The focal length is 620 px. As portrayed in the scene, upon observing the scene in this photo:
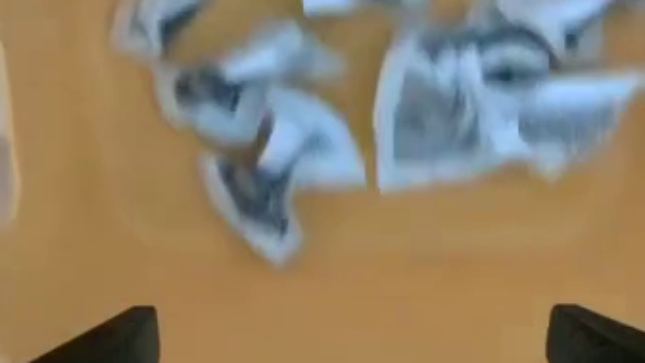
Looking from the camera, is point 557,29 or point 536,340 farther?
point 536,340

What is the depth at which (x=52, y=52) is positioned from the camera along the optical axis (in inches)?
7.27

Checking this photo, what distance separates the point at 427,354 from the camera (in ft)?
0.721

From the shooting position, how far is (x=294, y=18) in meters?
0.186

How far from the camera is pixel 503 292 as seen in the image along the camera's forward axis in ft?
0.728

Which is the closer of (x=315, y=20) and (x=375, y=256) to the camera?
(x=315, y=20)

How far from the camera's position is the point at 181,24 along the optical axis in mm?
184

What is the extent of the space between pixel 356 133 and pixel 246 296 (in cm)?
6.8

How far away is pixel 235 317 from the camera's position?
0.702 feet

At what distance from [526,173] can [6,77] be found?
0.168 m

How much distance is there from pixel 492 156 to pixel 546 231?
3.7cm

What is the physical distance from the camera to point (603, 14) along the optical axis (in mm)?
192

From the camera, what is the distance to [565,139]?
20.4cm

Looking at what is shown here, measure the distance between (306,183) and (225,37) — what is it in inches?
2.07

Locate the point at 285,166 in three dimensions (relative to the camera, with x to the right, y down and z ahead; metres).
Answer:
(-0.012, -0.005, 0.198)

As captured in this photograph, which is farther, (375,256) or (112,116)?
(375,256)

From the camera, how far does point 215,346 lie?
8.35 inches

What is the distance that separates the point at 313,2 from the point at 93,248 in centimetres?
10.7

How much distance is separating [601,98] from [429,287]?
3.27 inches

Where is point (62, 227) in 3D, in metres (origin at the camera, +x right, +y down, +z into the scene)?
(-0.086, 0.015, 0.200)

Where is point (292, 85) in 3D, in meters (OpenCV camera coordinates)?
(-0.009, -0.029, 0.192)
